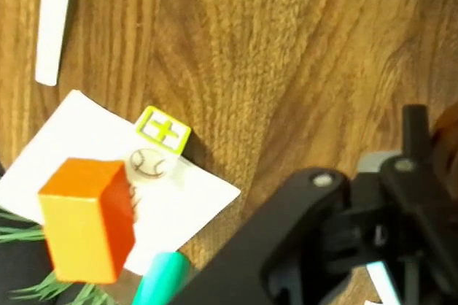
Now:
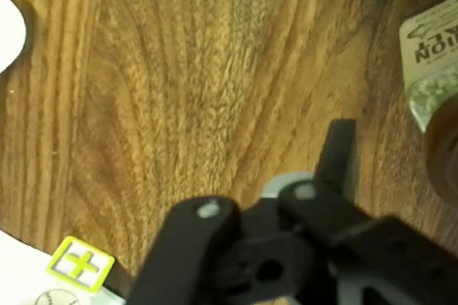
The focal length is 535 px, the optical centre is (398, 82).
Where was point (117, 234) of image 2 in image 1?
[193, 105]
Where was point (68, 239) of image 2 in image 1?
[149, 109]
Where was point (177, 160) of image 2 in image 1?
[251, 34]
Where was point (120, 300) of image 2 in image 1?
[195, 169]
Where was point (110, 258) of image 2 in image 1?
[187, 128]
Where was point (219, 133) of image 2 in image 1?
[292, 8]
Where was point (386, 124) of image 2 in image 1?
[450, 3]
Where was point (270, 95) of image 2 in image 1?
out of view
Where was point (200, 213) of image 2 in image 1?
on the gripper
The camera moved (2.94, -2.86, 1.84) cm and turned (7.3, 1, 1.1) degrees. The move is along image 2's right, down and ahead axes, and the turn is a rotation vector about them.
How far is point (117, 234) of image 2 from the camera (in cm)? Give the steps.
In image 1: (193, 105)
Lens distortion: small
With the camera's turn undone = (193, 105) rotated by (-7.3, -1, -1.1) degrees = (180, 179)
Shift in x = 180 - 117 = 63 px
Pixels from centre = 180 - 398 = -218 px
Depth = (focal length × move right - pixels from centre × move ahead) / shift = (535 × 2.94 - (-218) × 1.84) / 63 = (1572.9 - (-401.12)) / 63 = 1974.02 / 63 = 31.3 cm
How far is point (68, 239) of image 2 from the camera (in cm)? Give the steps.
In image 1: (149, 109)
Lens distortion: small
With the camera's turn undone = (149, 109) rotated by (-7.3, -1, -1.1) degrees = (135, 184)
Shift in x = 135 - 68 = 67 px
Pixels from centre = 135 - 398 = -263 px
Depth = (focal length × move right - pixels from centre × move ahead) / shift = (535 × 2.94 - (-263) × 1.84) / 67 = (1572.9 - (-483.92)) / 67 = 2056.82 / 67 = 30.7 cm
